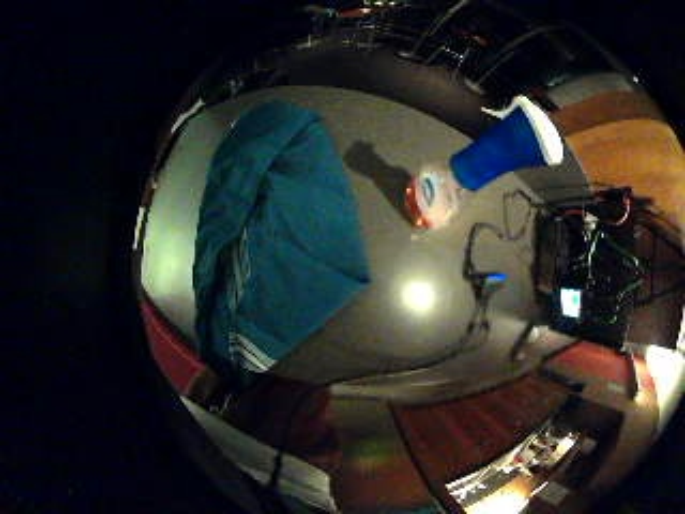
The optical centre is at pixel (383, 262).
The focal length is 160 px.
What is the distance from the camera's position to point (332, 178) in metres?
0.25

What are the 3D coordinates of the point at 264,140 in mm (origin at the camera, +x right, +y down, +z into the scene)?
(-218, -225, 202)

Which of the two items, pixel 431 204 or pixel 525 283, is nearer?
pixel 431 204

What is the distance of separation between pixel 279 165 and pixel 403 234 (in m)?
0.26

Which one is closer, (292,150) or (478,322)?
(292,150)

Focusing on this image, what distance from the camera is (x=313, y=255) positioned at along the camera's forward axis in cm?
25.6

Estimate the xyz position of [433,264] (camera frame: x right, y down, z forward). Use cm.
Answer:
(10.0, 0.4, 31.5)

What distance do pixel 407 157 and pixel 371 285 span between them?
10.63 inches

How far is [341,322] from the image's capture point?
280mm

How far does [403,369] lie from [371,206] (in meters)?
0.34

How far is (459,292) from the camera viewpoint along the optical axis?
0.33 m

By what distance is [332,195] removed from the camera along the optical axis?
0.832ft

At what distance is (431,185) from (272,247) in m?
0.27

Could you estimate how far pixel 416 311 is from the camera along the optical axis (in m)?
0.31

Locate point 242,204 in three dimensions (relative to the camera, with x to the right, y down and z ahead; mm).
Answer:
(-245, -102, 213)

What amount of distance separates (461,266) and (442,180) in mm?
205

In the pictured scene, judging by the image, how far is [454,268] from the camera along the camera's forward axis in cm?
32.6

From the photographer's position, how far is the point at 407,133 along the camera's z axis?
0.29m

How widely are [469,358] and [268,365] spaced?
464 millimetres

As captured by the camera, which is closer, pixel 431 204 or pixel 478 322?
pixel 431 204

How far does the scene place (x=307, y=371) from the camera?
0.27 meters
